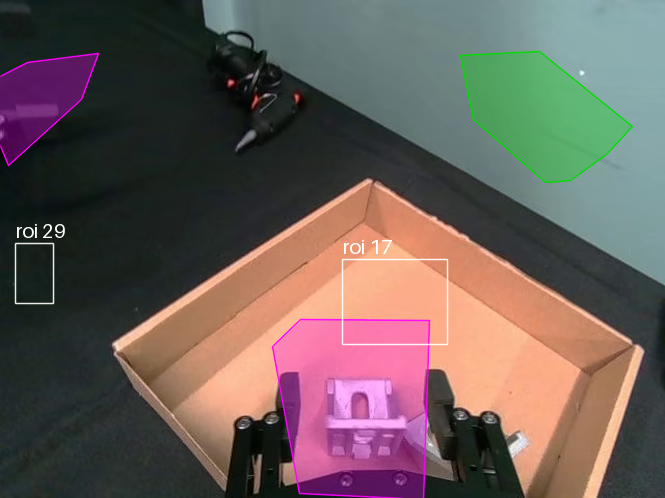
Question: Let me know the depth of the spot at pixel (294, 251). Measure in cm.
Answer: Around 26.9 cm

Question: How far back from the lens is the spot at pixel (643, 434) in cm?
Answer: Around 23.9 cm

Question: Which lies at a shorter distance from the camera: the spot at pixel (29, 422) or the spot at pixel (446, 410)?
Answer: The spot at pixel (446, 410)

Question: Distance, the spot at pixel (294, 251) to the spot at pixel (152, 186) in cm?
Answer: Around 14.0 cm

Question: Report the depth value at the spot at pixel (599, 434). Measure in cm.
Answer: Around 19.7 cm

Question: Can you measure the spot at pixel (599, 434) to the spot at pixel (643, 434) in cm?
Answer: Around 7.1 cm

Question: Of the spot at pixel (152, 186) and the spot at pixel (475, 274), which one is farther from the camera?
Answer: The spot at pixel (152, 186)

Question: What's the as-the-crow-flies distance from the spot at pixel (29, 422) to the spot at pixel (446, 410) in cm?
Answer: Around 19.6 cm

